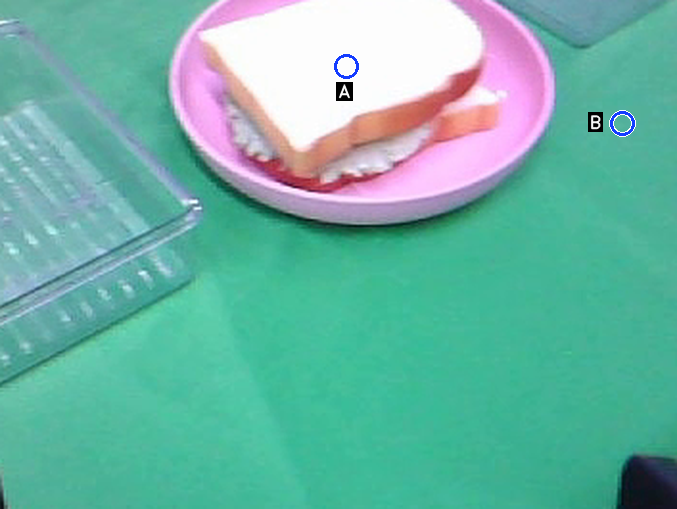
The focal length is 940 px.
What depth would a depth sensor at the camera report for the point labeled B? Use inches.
21.7 in
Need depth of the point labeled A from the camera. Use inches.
19.7 in
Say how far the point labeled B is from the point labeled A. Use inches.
6.6 in
